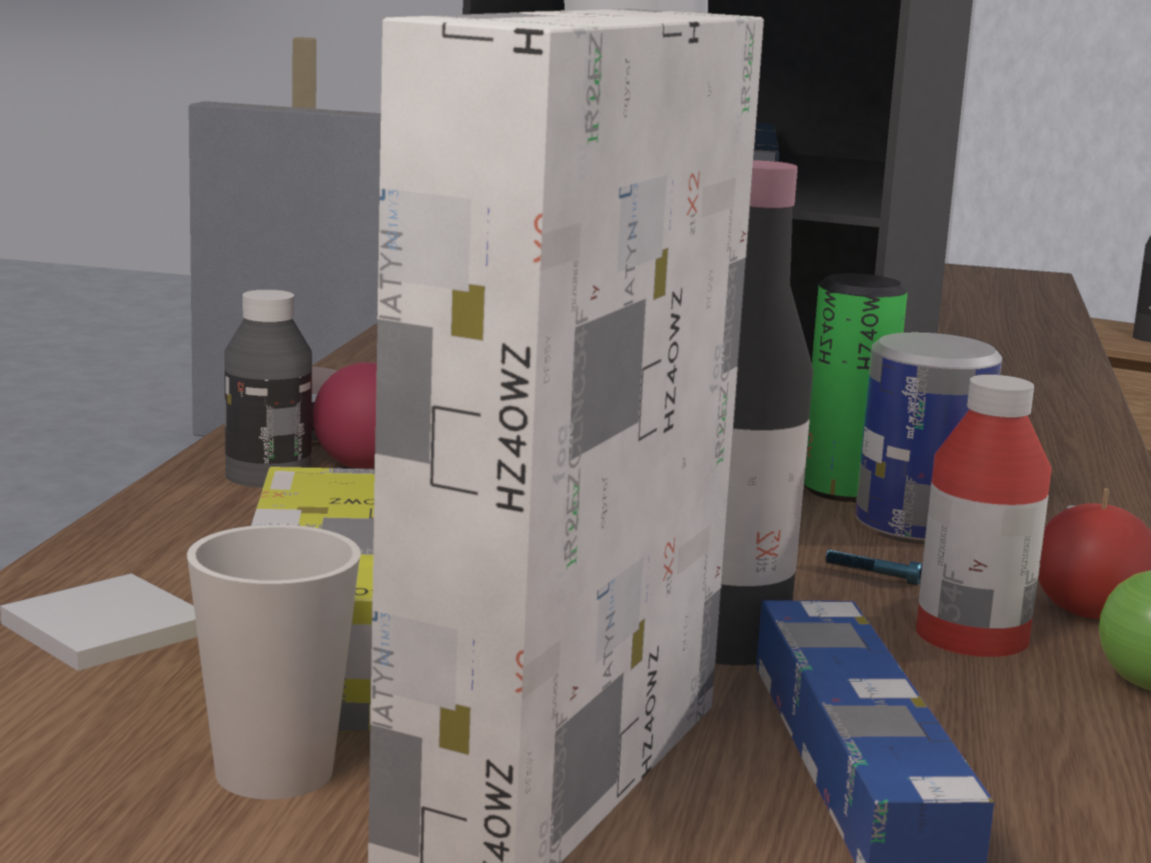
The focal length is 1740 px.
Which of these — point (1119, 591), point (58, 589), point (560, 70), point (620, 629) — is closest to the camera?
point (560, 70)

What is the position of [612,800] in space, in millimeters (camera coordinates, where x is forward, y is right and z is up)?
(675, 14, -143)

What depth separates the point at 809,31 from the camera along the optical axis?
1.357m

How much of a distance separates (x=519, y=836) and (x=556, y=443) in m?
0.138

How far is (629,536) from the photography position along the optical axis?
2.123 feet

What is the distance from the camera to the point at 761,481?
0.796 meters

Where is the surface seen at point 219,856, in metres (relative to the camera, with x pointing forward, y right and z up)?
(0.630, -0.129, -0.154)

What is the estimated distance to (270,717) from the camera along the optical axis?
659 millimetres

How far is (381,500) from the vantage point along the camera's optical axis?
586 mm

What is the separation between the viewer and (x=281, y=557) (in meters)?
0.700

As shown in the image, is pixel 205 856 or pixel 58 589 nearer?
pixel 205 856

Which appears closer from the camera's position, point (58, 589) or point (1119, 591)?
point (1119, 591)

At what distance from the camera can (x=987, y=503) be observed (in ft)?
2.703

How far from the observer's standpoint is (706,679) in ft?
2.488

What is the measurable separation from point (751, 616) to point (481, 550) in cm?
26.9

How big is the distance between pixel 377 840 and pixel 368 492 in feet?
0.854

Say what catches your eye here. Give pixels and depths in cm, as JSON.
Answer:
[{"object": "tile", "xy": [102, 620], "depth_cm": 81.2}, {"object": "can", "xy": [845, 375], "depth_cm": 104.7}]

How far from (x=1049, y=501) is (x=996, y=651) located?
0.897 ft
